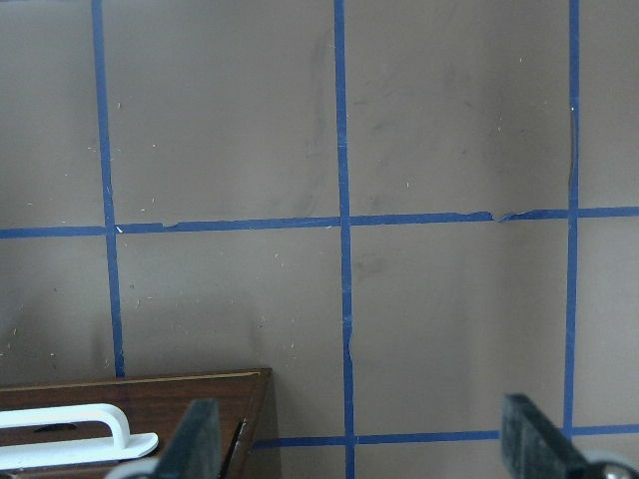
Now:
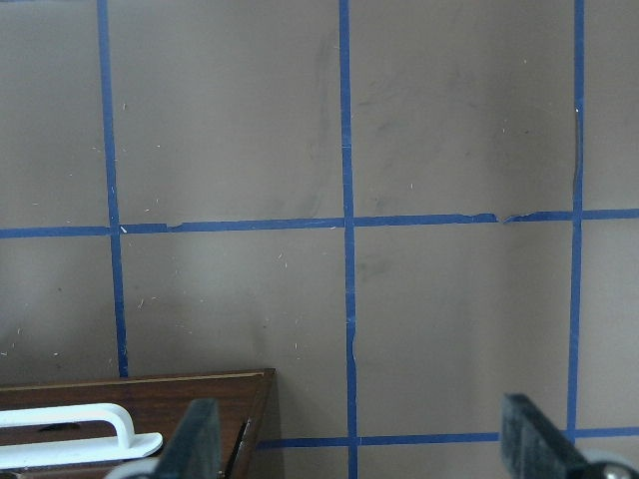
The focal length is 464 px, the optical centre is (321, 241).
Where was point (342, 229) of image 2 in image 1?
[339, 228]
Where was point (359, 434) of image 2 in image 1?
[356, 433]
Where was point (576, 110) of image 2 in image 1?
[571, 108]
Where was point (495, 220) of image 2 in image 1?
[491, 218]
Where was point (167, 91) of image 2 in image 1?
[162, 90]
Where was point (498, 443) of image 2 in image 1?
[497, 442]
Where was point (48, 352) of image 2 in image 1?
[44, 353]
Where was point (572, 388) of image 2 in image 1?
[569, 386]
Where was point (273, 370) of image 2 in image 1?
[269, 370]
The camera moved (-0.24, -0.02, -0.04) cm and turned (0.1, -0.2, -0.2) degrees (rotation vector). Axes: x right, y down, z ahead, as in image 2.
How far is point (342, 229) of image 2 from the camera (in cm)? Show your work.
Same point in image 1: (339, 228)
Lens distortion: small
With the camera's turn undone = (339, 228) rotated by (-0.1, 0.2, 0.2) degrees = (341, 229)
Parallax in x = 341 − 342 = -1 px, too small to triangulate
Depth ≈ 49.0 cm
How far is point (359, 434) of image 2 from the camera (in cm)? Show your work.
Same point in image 1: (356, 433)
Lens distortion: small
With the camera's turn undone = (356, 433) rotated by (-0.1, 0.2, 0.2) degrees = (357, 434)
Parallax in x = 357 − 359 = -2 px, too small to triangulate
Depth ≈ 51.4 cm
